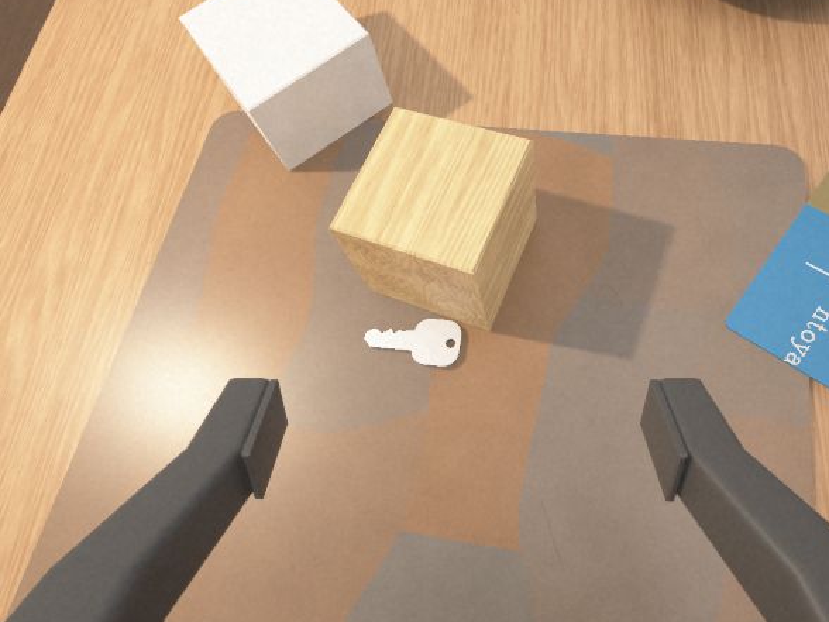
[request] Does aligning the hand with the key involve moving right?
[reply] No.
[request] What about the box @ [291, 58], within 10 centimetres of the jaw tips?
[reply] No.
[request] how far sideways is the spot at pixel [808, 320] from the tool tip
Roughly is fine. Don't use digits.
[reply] Right by thirteen centimetres.
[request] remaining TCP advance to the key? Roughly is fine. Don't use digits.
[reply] Ten centimetres.
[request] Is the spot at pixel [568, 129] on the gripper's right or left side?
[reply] Right.
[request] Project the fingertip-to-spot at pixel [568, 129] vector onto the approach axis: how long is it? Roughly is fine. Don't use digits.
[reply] Nineteen centimetres.
